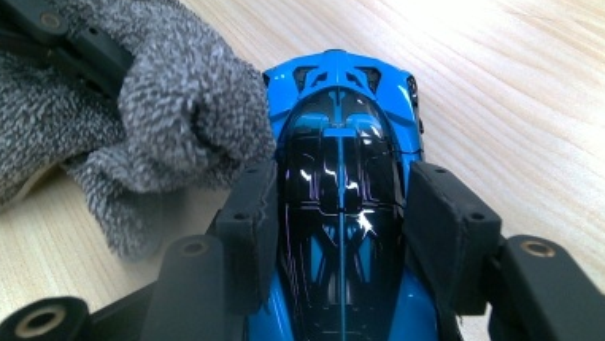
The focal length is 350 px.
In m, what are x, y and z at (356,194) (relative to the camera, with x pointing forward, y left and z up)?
(0.092, -0.015, -0.006)

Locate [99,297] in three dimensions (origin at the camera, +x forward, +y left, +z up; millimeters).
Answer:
(130, 76, -48)

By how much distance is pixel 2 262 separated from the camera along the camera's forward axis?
0.459 feet

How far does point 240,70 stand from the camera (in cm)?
10.2

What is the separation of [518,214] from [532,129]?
4.6cm

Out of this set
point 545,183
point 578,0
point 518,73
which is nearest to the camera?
point 545,183

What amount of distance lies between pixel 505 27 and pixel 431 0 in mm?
45

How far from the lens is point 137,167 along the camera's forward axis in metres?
0.106

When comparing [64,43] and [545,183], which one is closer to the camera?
[64,43]

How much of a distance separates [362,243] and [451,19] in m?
0.166

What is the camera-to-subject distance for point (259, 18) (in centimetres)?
20.3

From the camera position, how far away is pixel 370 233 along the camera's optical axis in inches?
3.47

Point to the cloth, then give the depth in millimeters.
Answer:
(173, 113), 94 millimeters

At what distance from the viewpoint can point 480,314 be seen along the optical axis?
71 mm

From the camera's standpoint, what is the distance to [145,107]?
0.094 m

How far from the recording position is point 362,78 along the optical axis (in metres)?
0.140

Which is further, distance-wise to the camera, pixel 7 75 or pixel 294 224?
pixel 7 75

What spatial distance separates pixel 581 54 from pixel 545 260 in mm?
174
